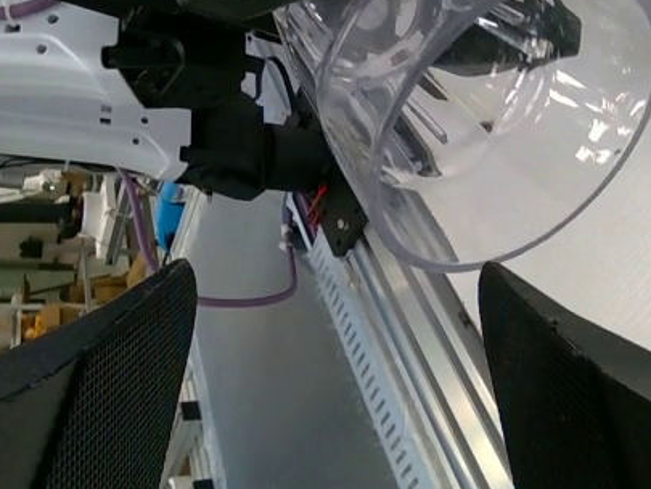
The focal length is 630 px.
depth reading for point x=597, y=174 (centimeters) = 18
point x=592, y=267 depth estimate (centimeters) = 33
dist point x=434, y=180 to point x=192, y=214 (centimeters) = 85
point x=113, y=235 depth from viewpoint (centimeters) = 153
